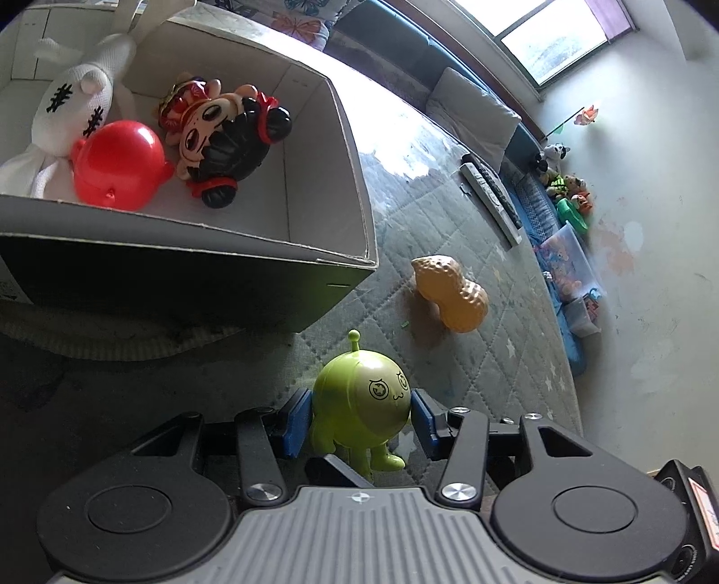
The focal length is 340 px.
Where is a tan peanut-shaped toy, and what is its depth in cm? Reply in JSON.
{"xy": [463, 301], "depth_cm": 25.2}
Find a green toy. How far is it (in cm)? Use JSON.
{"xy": [360, 394], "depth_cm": 13.2}
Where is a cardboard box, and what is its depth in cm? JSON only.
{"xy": [275, 258], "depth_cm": 10.9}
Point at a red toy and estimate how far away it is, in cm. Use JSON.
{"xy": [121, 165], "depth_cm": 10.6}
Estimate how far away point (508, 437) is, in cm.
8.9
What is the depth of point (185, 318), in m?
0.138
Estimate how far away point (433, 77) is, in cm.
149.0
